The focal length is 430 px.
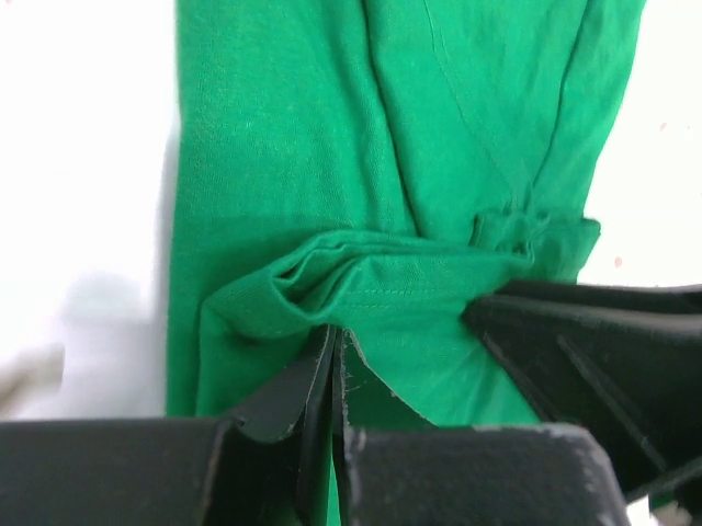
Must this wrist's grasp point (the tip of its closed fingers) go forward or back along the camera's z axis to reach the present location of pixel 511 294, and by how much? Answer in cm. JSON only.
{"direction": "forward", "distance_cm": 4.3}

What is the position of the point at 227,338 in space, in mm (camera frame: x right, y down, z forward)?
(-38, 21, 123)

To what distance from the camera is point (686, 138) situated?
337mm

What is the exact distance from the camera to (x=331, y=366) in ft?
0.352

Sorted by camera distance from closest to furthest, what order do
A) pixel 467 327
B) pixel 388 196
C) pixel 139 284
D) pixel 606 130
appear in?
1. pixel 139 284
2. pixel 388 196
3. pixel 467 327
4. pixel 606 130

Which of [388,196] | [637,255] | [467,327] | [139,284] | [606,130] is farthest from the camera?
[637,255]

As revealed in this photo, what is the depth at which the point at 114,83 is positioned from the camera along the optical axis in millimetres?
100

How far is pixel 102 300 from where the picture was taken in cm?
10.8

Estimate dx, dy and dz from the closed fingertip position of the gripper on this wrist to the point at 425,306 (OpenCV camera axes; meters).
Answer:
(0.034, -0.009, 0.017)

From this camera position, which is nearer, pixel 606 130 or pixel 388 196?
pixel 388 196

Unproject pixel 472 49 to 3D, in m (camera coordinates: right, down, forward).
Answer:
(0.044, -0.083, 0.162)

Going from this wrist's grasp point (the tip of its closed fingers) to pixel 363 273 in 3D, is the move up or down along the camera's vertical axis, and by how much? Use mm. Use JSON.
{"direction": "up", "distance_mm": 22}

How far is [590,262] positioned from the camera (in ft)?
0.907

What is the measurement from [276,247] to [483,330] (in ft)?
0.290

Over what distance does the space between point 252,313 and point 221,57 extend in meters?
0.069

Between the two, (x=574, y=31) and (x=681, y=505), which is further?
(x=574, y=31)

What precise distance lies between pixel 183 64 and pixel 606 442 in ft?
0.562

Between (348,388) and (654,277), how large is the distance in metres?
0.369

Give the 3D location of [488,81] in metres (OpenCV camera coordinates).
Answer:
(0.053, -0.075, 0.171)

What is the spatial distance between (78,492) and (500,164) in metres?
0.185

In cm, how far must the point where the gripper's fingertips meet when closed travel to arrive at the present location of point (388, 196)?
5.2

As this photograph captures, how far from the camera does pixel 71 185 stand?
0.099 meters

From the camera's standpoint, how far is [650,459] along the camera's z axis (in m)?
0.131

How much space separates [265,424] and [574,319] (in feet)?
0.388

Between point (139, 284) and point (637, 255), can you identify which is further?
point (637, 255)

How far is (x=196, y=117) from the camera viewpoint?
11.0cm

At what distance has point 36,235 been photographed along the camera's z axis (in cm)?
9.7
